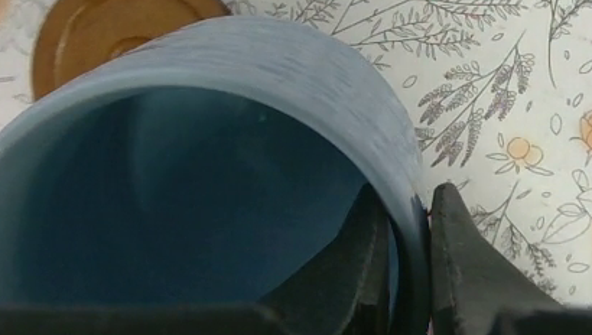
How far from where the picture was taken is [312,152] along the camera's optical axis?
7.13 inches

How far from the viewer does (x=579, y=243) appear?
0.936 feet

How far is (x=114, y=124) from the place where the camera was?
0.536 feet

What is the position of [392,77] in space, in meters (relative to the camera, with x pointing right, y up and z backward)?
(0.047, 0.044, -0.299)

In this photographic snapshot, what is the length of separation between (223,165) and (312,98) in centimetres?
6.8

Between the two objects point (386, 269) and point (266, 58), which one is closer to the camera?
point (386, 269)

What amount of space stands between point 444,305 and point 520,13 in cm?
23.6

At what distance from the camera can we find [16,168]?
0.14 meters

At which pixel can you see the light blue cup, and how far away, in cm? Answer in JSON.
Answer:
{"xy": [186, 188], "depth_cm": 18.0}

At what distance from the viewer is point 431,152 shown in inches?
11.74

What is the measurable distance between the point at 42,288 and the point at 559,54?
232mm

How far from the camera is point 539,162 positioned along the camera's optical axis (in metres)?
0.29

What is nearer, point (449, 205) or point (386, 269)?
point (386, 269)

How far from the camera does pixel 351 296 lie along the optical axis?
0.273 feet

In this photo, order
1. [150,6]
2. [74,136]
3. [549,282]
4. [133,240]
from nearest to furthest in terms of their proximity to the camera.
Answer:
[74,136] < [133,240] < [549,282] < [150,6]

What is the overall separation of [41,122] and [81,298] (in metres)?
0.05

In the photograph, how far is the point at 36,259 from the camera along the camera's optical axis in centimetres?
15.0

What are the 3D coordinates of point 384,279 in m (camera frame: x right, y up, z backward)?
(0.014, -0.017, -0.095)
